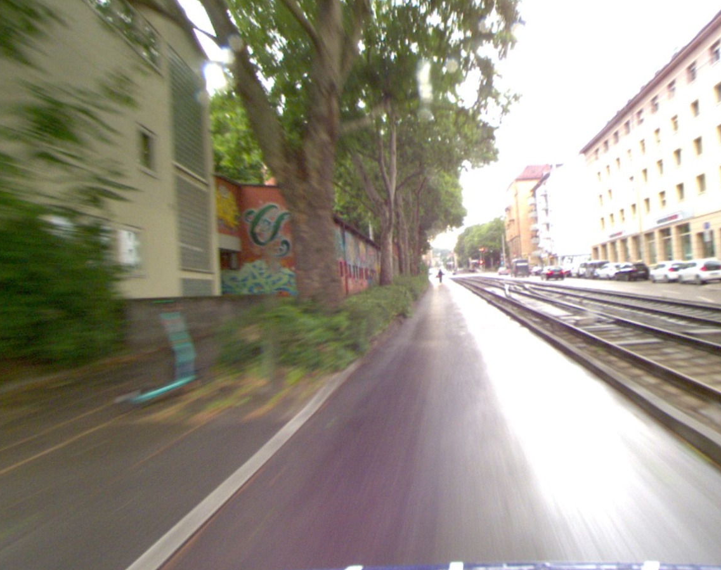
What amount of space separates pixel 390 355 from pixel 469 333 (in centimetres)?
416

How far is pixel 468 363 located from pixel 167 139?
1219cm

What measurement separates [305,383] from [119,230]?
803cm

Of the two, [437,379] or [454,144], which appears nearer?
[437,379]

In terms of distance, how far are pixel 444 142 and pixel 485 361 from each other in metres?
26.5

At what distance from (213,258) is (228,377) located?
13909 mm

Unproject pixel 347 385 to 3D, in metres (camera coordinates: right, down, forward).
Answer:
(-0.18, 1.46, 8.56)

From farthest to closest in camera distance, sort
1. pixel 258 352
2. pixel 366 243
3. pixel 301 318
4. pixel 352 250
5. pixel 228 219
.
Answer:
1. pixel 366 243
2. pixel 352 250
3. pixel 228 219
4. pixel 301 318
5. pixel 258 352

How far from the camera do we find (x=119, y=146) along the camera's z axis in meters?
14.8

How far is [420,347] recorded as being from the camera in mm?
12428

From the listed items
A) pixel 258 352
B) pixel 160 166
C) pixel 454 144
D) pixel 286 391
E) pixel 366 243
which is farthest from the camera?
pixel 366 243

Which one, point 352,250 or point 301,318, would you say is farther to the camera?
point 352,250

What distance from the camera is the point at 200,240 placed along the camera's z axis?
20.7 meters

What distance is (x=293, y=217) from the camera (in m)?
10.9

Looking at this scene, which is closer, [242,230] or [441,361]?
[441,361]

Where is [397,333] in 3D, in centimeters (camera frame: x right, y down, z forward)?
(101, 130, 1572)

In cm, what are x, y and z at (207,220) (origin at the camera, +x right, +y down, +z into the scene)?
(-537, -230, 2173)

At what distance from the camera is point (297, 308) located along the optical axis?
10.8 meters

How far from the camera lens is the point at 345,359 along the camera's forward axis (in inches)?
367

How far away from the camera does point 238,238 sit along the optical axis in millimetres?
25598

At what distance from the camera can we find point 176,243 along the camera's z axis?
18153 millimetres

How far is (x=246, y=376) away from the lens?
27.9 feet

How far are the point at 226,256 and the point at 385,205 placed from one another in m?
7.25
